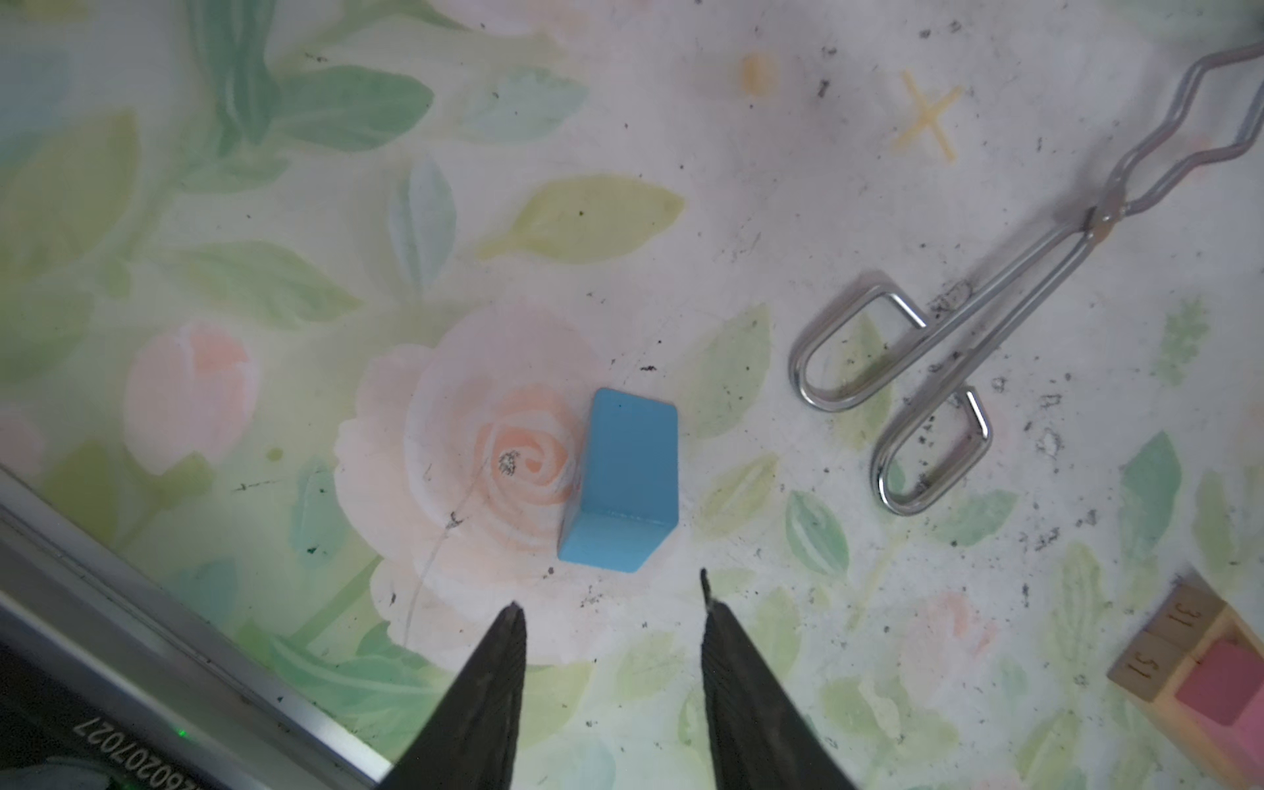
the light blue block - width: 0.029m
